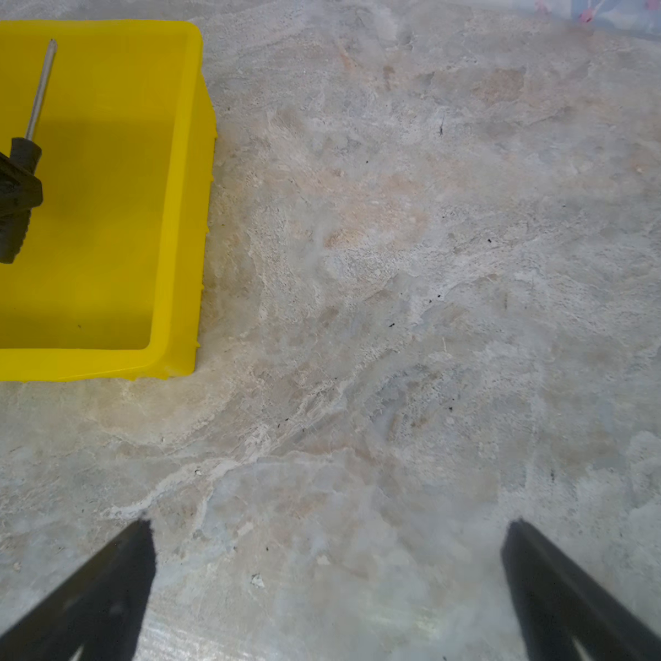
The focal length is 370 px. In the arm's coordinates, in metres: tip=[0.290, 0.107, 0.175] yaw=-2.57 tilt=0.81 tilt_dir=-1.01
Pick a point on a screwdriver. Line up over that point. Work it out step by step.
Screwdriver: at (27, 149)
Spot straight below the gripper: (328, 495)
Error right in the image ≈ -0.193 m
Error up in the image ≈ 0.200 m
Image right, in the arm's axes = (cos(yaw), sin(yaw)) = (cos(-2.57), sin(-2.57)) = (-0.841, -0.541)
Image up, in the arm's axes = (-sin(yaw), cos(yaw)) = (0.541, -0.841)
Move = error right × image right + error up × image up = -0.193 × (-0.841, -0.541) + 0.200 × (0.541, -0.841) = (0.271, -0.064) m
Goal = tip + move = (0.290, 0.107) + (0.271, -0.064) = (0.561, 0.043) m
Length of the move = √(0.271² + (-0.064)²) = 0.278 m
Lined up already (within 0.02 m)? 0.278 ≥ 0.02, so no
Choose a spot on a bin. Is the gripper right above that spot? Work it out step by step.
Bin: at (178, 200)
Spot straight below the gripper: (328, 495)
Error right in the image ≈ -0.092 m
Error up in the image ≈ 0.162 m
Image right, in the arm's axes = (cos(yaw), sin(yaw)) = (cos(-2.57), sin(-2.57)) = (-0.841, -0.541)
Image up, in the arm's axes = (-sin(yaw), cos(yaw)) = (0.541, -0.841)
Move = error right × image right + error up × image up = -0.092 × (-0.841, -0.541) + 0.162 × (0.541, -0.841) = (0.165, -0.086) m
Goal = tip + move = (0.290, 0.107) + (0.165, -0.086) = (0.455, 0.021) m
Length of the move = √(0.165² + (-0.086)²) = 0.186 m
Lined up (within 0.02 m)? 0.186 ≥ 0.02, so no
